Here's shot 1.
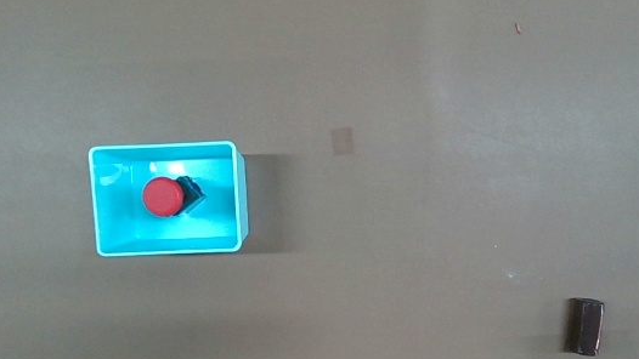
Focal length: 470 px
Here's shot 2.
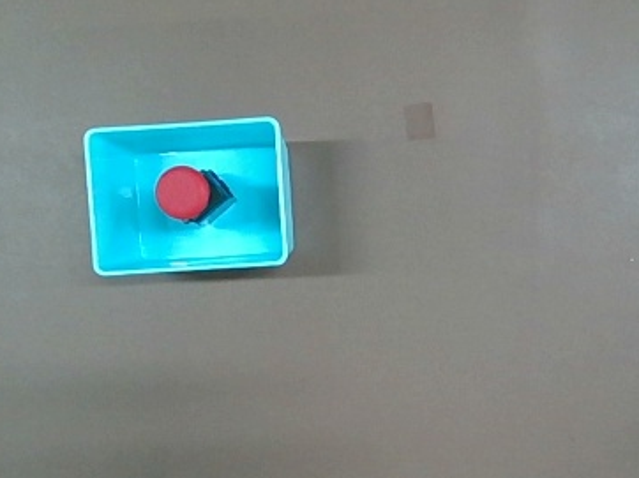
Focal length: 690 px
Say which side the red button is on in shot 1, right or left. left
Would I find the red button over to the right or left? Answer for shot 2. left
